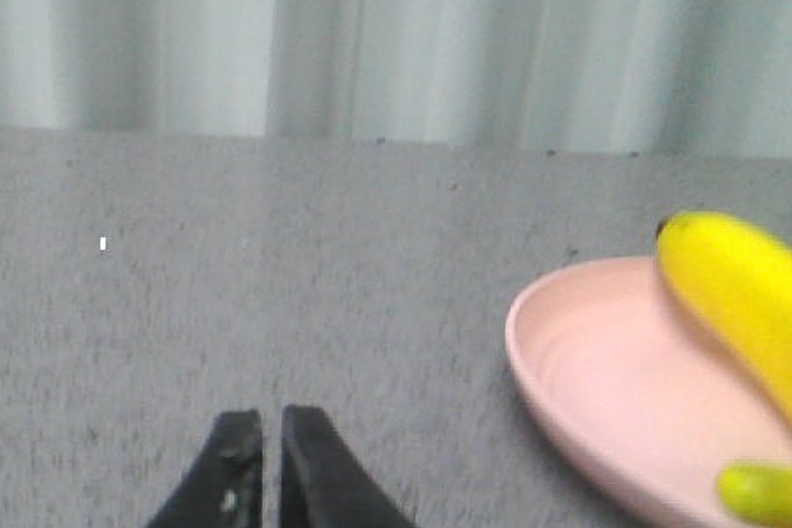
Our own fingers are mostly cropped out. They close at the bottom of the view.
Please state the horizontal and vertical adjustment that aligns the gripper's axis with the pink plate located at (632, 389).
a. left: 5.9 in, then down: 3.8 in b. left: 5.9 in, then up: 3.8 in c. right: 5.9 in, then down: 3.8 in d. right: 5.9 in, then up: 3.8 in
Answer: c
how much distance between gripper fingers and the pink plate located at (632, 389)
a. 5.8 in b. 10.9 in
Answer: b
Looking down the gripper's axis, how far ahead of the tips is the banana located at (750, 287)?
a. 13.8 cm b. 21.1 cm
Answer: b
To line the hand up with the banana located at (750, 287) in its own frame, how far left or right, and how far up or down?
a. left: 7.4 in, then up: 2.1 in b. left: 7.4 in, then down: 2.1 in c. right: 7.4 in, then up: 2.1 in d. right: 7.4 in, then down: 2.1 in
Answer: d
